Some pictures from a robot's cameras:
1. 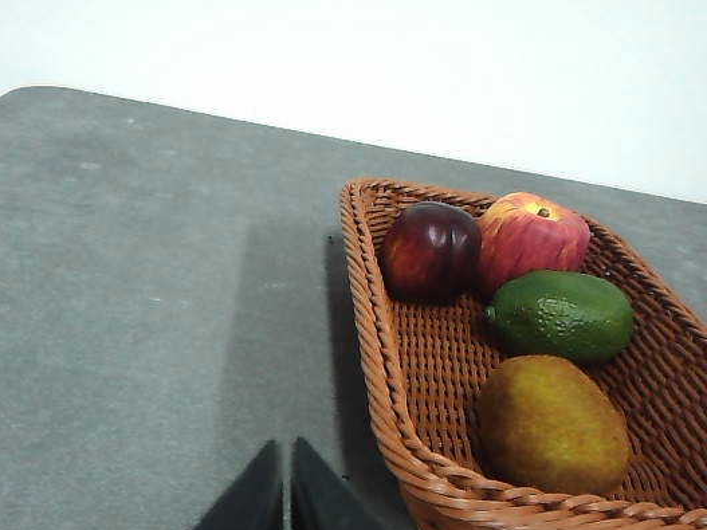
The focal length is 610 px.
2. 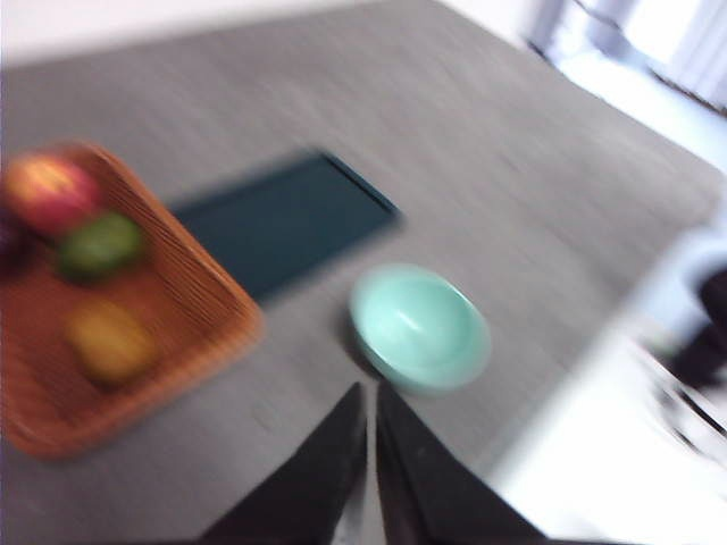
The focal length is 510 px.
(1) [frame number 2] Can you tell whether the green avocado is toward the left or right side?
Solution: left
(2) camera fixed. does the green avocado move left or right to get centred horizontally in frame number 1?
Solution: left
